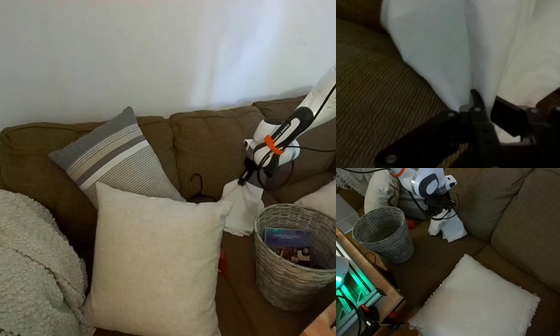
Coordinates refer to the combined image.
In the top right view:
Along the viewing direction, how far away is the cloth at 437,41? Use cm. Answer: 18.8 cm
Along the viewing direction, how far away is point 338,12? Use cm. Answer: 27.1 cm
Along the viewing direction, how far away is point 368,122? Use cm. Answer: 16.5 cm
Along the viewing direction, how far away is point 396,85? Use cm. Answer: 19.8 cm
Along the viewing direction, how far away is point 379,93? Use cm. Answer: 18.6 cm
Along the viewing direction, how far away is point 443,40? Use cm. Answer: 18.5 cm
